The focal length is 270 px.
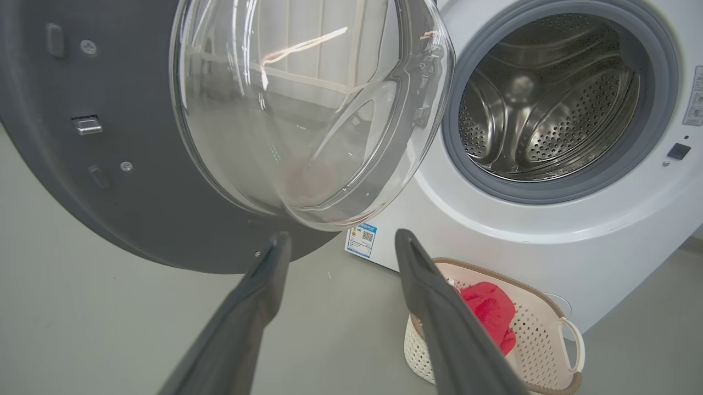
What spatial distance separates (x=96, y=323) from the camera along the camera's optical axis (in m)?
0.47

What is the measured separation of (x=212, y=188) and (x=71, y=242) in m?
0.63

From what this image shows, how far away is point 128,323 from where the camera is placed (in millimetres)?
484

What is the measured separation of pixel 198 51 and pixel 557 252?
642 mm

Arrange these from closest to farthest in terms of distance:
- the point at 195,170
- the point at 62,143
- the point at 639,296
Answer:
the point at 62,143 → the point at 195,170 → the point at 639,296

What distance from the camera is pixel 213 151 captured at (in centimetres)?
21.1

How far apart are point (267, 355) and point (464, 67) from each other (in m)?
0.64

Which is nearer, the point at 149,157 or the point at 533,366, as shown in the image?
the point at 149,157

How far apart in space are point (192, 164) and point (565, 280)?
2.181ft

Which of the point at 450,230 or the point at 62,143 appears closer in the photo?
the point at 62,143

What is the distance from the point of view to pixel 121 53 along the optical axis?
0.15 metres

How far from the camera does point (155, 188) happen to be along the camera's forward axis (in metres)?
0.20

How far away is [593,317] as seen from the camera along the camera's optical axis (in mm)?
523

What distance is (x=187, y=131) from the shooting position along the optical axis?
0.19 metres

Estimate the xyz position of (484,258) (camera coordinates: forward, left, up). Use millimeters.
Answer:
(600, -300, -108)

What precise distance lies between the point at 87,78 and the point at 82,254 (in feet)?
2.07

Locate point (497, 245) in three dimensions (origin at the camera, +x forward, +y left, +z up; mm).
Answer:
(569, -314, -76)

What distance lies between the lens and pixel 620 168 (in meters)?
0.43

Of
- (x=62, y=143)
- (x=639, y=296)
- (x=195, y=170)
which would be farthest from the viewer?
(x=639, y=296)

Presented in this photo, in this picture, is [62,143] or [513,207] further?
[513,207]

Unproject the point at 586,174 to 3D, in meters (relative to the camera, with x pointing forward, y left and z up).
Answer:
(0.452, -0.411, 0.064)

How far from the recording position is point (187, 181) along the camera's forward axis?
0.21 meters

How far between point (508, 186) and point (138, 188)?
571mm
